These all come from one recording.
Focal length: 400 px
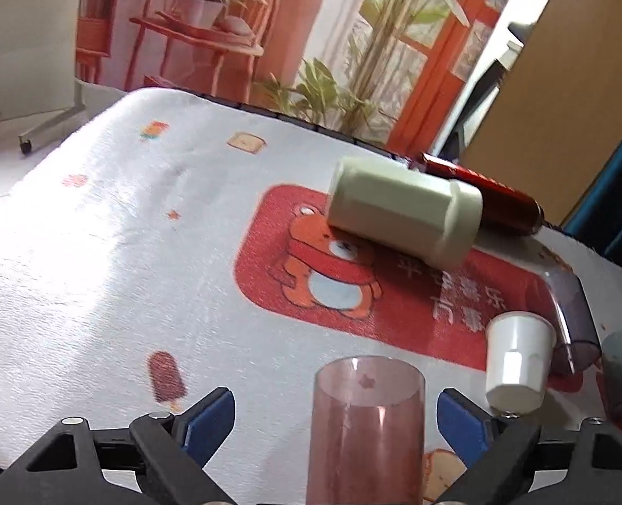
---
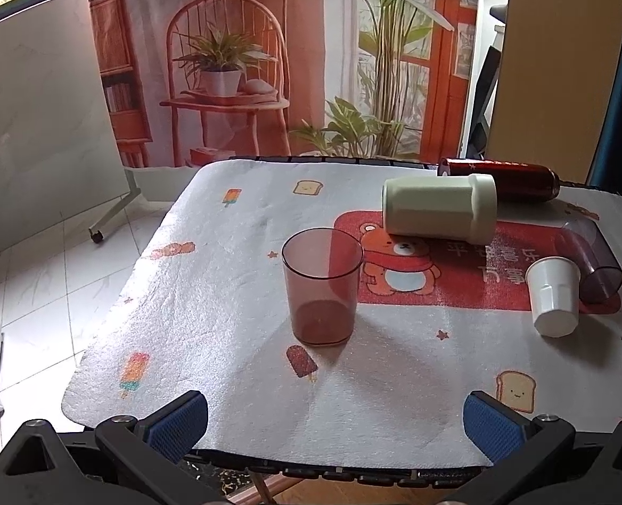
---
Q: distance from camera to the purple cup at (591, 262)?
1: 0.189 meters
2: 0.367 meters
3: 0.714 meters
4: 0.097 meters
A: 2
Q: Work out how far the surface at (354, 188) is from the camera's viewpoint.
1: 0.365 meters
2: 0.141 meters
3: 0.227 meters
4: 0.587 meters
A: 4
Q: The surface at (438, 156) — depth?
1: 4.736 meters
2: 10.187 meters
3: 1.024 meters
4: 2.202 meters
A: 3
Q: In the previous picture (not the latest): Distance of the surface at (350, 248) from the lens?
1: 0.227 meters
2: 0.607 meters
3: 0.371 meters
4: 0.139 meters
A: 3
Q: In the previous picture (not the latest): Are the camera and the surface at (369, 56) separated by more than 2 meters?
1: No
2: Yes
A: 1
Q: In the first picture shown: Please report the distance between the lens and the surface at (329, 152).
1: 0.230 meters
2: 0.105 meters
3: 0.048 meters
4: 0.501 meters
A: 4
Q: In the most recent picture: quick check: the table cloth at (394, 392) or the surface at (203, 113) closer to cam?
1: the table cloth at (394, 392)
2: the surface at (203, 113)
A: 1
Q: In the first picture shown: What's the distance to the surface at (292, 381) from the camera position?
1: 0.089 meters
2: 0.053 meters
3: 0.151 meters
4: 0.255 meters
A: 4
